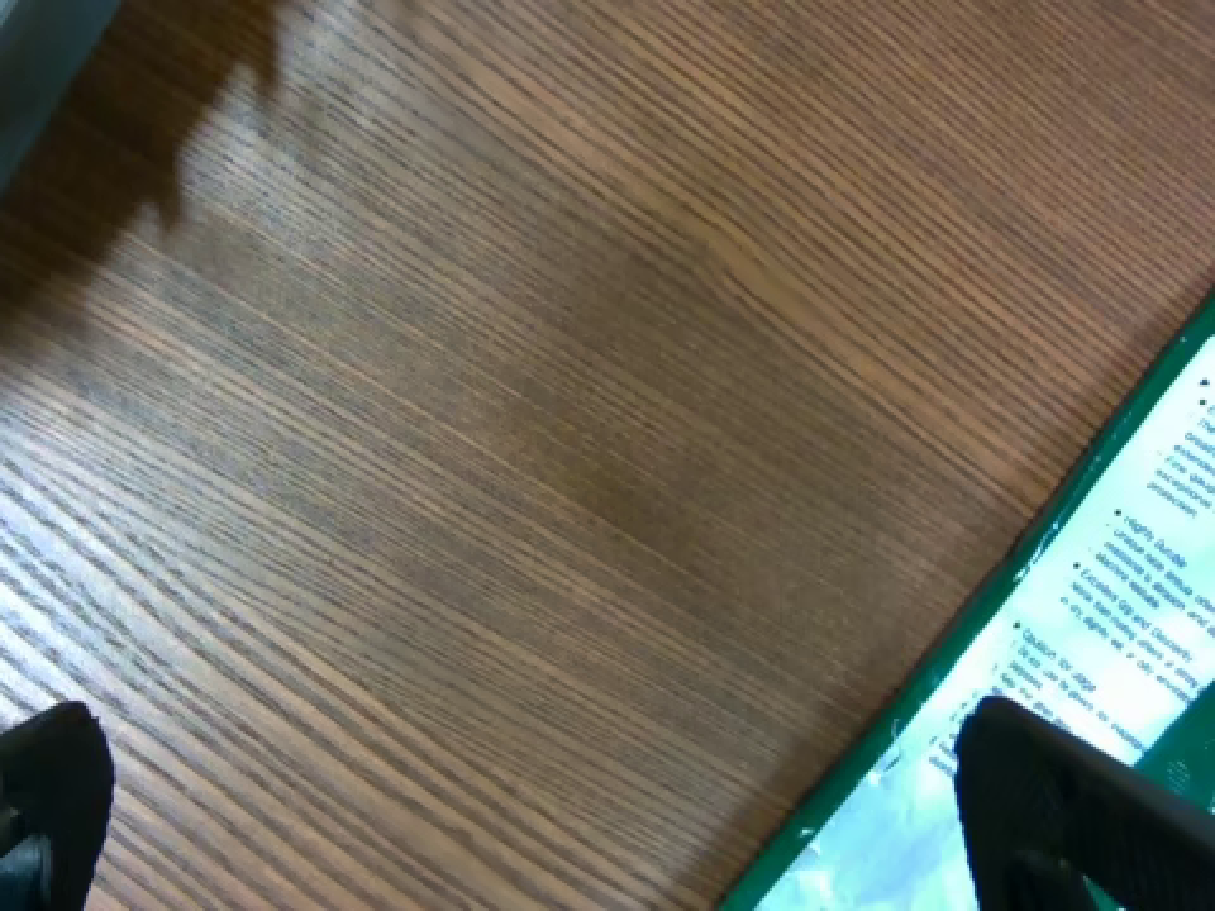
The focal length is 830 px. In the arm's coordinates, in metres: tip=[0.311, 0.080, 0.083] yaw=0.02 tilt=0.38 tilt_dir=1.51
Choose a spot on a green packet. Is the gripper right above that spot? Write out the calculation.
Green packet: at (1152, 623)
Spot straight below the gripper: (524, 573)
Offset right in the image ~ 0.141 m
Offset up in the image ~ -0.009 m
Image right, in the arm's axes = (cos(yaw), sin(yaw)) = (cos(0.02), sin(0.02)) = (1.000, 0.020)
Image up, in the arm's axes = (-sin(yaw), cos(yaw)) = (-0.020, 1.000)
Move = offset right * image right + offset up * image up = 0.141 * (1.000, 0.020) + (-0.009) * (-0.020, 1.000) = (0.141, -0.006) m
Target = tip + move = (0.311, 0.080) + (0.141, -0.006) = (0.452, 0.074) m
Length of the move = sqrt(0.141**2 + (-0.006)**2) = 0.141 m
Lined up (within 0.02 m)? 0.141 >= 0.02, so no
